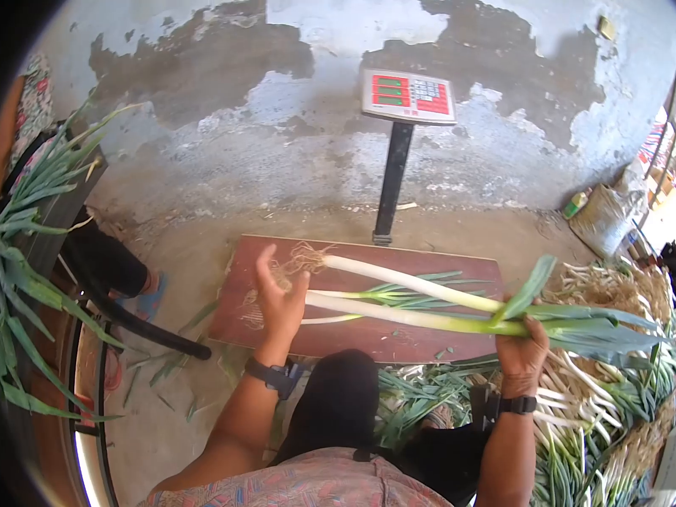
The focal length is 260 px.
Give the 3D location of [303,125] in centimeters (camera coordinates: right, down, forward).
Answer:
(-13.2, -45.0, 83.9)

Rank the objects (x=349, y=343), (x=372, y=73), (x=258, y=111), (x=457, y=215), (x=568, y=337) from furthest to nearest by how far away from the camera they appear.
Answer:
(x=457, y=215), (x=258, y=111), (x=349, y=343), (x=372, y=73), (x=568, y=337)

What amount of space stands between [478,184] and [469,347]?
772 millimetres

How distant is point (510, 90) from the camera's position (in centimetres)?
66.7

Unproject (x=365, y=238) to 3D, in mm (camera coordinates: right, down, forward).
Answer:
(109, -61, 1035)

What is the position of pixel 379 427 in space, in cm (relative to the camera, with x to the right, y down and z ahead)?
(10.2, 48.8, 60.2)

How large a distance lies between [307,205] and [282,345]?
88.8cm

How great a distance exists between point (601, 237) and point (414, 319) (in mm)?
1456

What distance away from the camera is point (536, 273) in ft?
1.049

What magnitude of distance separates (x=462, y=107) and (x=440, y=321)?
818 millimetres

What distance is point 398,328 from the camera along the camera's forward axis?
28.37 inches

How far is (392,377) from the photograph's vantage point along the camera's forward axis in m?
0.688

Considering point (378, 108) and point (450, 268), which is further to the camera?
point (450, 268)

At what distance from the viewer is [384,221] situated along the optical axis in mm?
876

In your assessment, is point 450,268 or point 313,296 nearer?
point 313,296

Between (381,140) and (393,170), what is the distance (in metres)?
0.261

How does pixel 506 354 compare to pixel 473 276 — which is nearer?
pixel 506 354

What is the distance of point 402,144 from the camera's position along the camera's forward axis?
64.0cm

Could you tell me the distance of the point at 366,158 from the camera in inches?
38.23

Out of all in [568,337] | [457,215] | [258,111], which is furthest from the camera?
[457,215]

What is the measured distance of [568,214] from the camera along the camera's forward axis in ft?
3.544

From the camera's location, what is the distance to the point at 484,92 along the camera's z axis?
0.689 metres

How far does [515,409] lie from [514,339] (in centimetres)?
11.2
